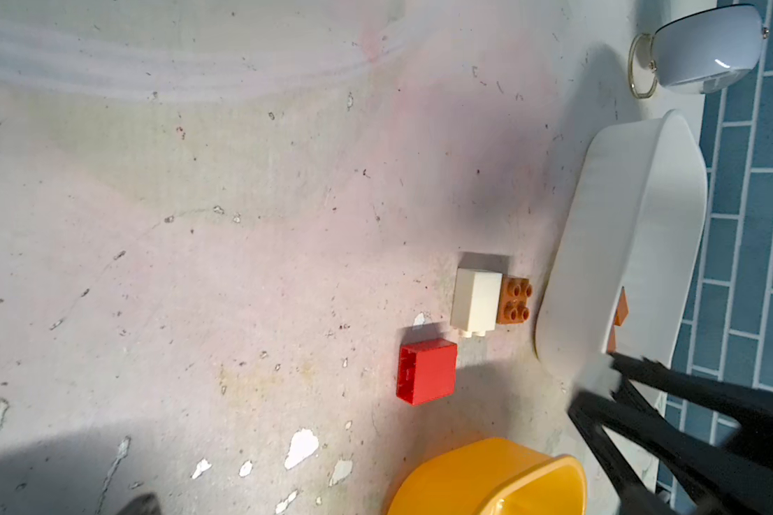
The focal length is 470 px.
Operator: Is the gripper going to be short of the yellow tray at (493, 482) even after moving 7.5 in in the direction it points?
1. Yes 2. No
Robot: 2
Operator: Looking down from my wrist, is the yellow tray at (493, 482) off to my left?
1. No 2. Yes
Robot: 1
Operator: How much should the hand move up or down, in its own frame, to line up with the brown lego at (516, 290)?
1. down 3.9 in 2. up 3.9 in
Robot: 1
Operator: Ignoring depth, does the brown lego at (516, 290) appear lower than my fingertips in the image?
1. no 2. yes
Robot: 1
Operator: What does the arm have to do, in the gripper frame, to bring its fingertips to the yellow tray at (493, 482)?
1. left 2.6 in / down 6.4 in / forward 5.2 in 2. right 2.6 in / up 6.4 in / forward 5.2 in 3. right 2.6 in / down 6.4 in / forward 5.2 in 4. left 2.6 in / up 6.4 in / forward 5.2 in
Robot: 3
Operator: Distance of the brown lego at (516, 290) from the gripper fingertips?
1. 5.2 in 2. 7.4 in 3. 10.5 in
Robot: 3
